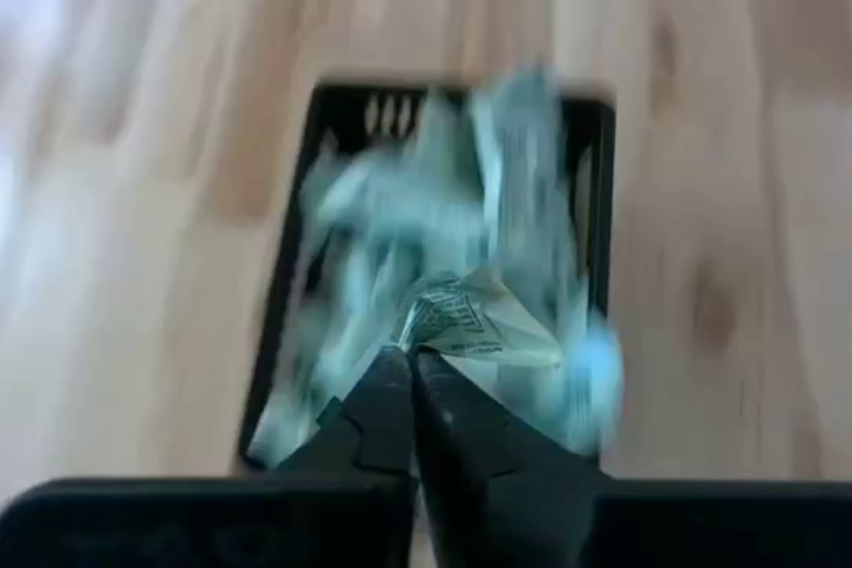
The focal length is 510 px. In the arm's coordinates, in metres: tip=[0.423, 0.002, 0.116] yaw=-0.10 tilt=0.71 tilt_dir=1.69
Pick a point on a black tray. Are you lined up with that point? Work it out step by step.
Black tray: at (341, 104)
Spot straight below the gripper: (444, 423)
Offset right in the picture ≈ -0.032 m
Offset up in the picture ≈ 0.122 m
Picture right, in the arm's axes = (cos(yaw), sin(yaw)) = (cos(-0.10), sin(-0.10)) = (0.995, -0.100)
Picture up, in the arm's axes = (-sin(yaw), cos(yaw)) = (0.100, 0.995)
Move = offset right × picture right + offset up × picture up = -0.032 × (0.995, -0.100) + 0.122 × (0.100, 0.995) = (-0.020, 0.125) m
Goal = tip + move = (0.423, 0.002) + (-0.020, 0.125) = (0.403, 0.127) m
Length of the move = √((-0.020)² + 0.125²) = 0.127 m
Lined up (within 0.02 m)? 0.127 ≥ 0.02, so no
